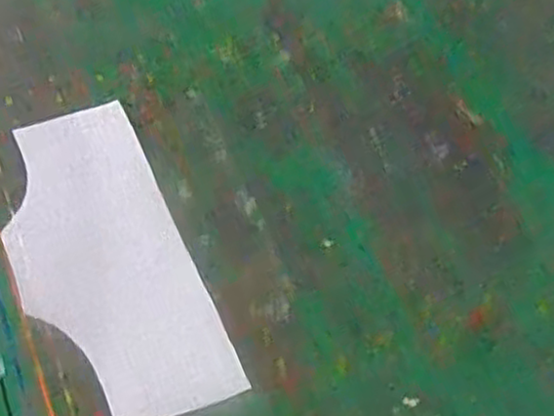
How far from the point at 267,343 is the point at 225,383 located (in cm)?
5.2

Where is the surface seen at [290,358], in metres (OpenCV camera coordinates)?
(0.009, 0.126, 0.617)

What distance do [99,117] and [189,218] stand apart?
0.133 m

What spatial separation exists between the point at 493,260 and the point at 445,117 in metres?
0.171

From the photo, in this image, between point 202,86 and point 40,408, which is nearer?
point 40,408

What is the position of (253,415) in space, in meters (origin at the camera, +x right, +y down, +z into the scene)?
(-0.019, 0.164, 0.578)

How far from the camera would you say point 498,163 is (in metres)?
0.816

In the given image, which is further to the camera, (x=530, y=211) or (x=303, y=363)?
(x=530, y=211)

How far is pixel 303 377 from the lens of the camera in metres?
0.606

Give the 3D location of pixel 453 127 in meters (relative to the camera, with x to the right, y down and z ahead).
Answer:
(0.173, -0.080, 0.820)

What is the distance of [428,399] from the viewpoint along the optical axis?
0.622 metres

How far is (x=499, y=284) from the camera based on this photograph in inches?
28.45

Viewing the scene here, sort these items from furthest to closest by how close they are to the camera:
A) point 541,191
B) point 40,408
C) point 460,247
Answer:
point 541,191 → point 460,247 → point 40,408

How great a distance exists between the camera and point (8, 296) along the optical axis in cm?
59.0

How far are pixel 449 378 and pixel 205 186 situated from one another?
27.7cm

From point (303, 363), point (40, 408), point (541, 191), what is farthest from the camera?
point (541, 191)

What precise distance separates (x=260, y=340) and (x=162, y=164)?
0.679 ft

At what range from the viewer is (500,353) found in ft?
2.234

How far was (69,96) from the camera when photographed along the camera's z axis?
0.755 meters

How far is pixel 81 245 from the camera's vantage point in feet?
2.073

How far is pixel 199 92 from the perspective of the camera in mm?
764

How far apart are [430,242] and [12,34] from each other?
19.31 inches

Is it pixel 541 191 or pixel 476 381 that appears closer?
pixel 476 381
